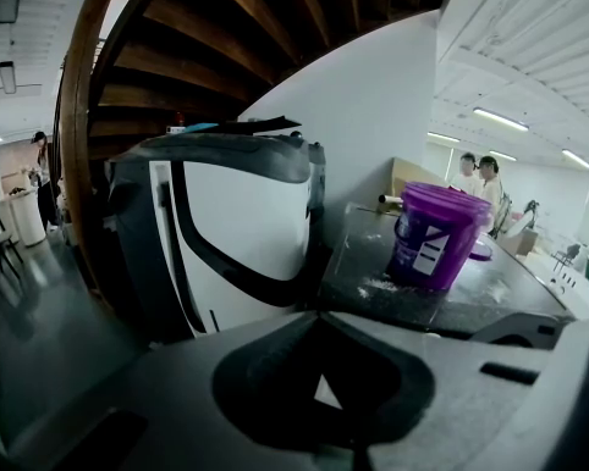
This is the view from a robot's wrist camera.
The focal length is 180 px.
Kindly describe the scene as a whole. A purple bucket with a white label rests on a dark surface marked with pale dust, next to a large black and white object. The underside of a wooden staircase rises above, against a white wall. People are visible in the background on both sides of a bright room with ceiling lights.
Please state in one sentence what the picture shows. The picture shows a wide-angle view of an indoor room in which a purple bucket stands on a dark, dusty surface beside a large black and white object, with a wooden staircase overhead.
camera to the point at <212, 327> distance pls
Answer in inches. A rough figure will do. 22 inches
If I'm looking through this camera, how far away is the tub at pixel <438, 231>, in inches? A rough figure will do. 9 inches
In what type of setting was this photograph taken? An indoor room, resembling a workshop
